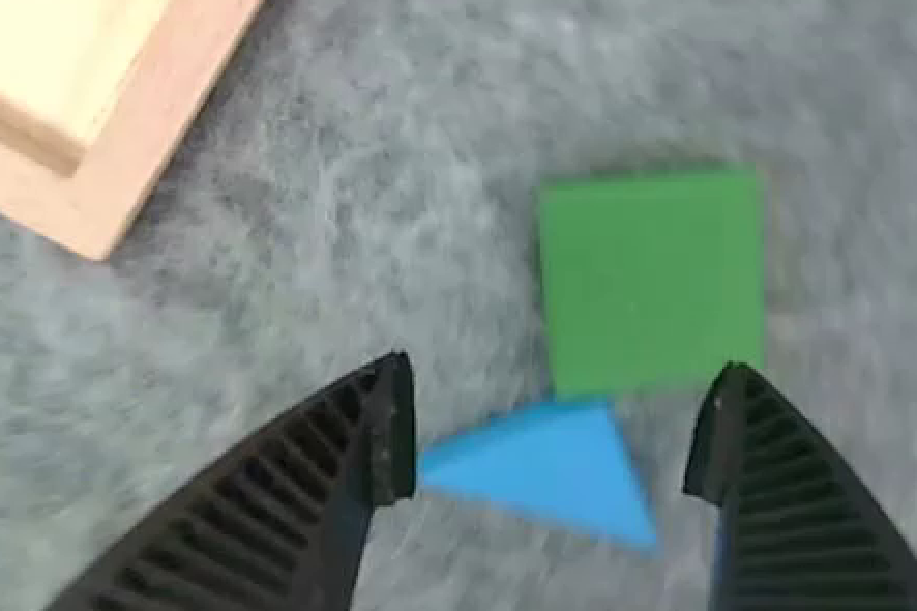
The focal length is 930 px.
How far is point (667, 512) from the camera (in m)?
0.18
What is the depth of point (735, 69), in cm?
15.6
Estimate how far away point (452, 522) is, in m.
0.17
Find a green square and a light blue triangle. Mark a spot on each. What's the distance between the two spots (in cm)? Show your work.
Green square: at (648, 257), depth ≈ 15.4 cm
Light blue triangle: at (551, 462), depth ≈ 16.2 cm
Offset across the image ≈ 3.9 cm
Depth offset = 16.2 − 15.4 = 0.8 cm
Straight-line distance = √(offset across the image² + depth offset²) = √(3.9² + 0.8²) = 4.0 cm
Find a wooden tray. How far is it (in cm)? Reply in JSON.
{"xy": [32, 59], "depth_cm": 14.0}
